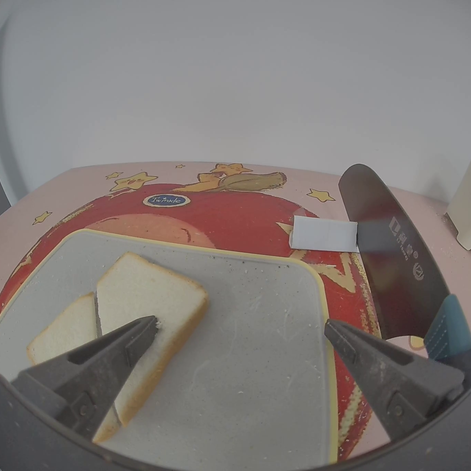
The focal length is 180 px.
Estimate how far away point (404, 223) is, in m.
0.07
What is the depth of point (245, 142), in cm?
32.1
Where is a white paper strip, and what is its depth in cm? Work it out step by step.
Pixel: (312, 233)
Endpoints: (323, 250), (325, 219)
Apparent span = √((325 − 323)² + (250 − 219)²) = 31 px
True span ≈ 2.7 cm
Distance from the camera = focal length × true span / apparent span = 180 × 2.7 / 31 = 15.7 cm
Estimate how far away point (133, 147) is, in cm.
34.9
